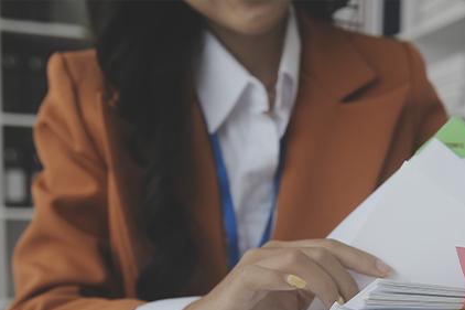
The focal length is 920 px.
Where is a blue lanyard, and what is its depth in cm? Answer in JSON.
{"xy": [230, 206], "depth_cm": 102.8}
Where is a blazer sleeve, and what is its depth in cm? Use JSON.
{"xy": [65, 263], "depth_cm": 90.4}
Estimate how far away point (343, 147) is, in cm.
107.0
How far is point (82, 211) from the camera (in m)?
0.952
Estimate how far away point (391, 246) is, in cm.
62.5
